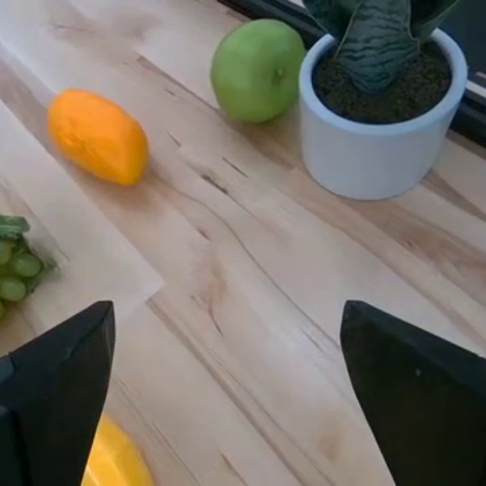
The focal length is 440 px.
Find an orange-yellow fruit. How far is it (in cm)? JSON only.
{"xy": [96, 134], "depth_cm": 32.9}
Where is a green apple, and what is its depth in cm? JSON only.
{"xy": [258, 56], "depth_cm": 30.7}
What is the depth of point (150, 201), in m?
0.351
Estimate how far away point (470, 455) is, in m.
0.064
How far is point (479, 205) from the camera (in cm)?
28.6
